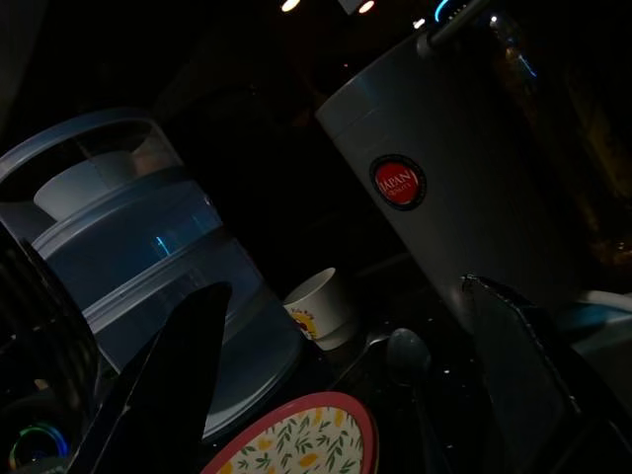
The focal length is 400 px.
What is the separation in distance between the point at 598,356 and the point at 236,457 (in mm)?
323

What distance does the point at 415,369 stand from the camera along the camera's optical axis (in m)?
0.34

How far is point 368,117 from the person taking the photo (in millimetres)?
297

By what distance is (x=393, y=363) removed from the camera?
364 mm

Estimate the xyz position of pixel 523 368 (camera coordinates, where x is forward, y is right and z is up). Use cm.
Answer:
(7.6, 4.2, -2.8)

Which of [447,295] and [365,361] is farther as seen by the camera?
[365,361]

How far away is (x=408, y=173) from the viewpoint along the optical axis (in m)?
0.30

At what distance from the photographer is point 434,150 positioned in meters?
0.29

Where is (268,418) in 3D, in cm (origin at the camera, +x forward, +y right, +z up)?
(39.0, -4.5, -19.5)

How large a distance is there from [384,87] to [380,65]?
0.01 meters

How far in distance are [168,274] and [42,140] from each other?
20.2 centimetres

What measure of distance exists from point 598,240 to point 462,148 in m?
0.14

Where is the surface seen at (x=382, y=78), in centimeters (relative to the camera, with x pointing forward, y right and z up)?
(28.3, 5.1, 10.6)

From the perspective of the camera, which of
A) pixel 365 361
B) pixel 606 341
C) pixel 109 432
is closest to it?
pixel 109 432

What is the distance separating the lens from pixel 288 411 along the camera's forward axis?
38.1 cm

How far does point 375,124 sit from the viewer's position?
0.30m

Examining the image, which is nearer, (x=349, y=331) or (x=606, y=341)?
(x=606, y=341)

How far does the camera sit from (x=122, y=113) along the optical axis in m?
0.49

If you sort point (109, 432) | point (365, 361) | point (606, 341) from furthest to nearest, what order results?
point (365, 361)
point (606, 341)
point (109, 432)

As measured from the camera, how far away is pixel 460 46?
0.29 m

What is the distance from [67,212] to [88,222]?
32mm

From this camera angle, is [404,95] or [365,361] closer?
[404,95]

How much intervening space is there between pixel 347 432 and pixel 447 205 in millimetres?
195
